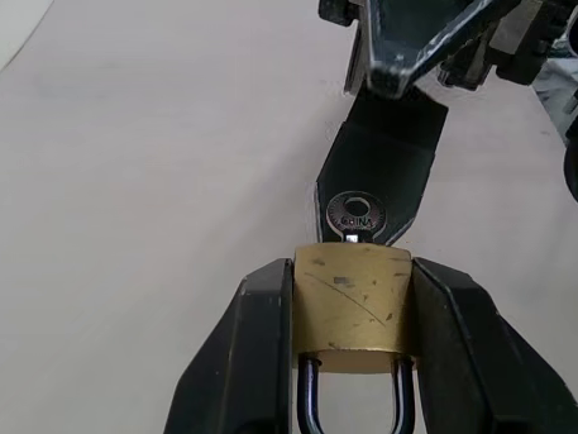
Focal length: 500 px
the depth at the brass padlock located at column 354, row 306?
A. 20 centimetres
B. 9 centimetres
B
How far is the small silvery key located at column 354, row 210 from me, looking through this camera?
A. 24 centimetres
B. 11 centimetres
B
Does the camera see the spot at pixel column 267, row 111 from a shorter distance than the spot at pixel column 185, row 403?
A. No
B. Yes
A
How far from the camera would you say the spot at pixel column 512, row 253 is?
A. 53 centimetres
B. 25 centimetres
B
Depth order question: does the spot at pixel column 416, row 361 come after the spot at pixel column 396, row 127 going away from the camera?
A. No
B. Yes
A
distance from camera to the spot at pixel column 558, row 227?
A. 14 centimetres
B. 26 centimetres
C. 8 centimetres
B
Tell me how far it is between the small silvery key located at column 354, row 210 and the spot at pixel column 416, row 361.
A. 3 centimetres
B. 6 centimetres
A
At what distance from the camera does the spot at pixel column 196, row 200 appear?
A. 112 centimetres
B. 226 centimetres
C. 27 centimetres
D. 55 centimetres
C
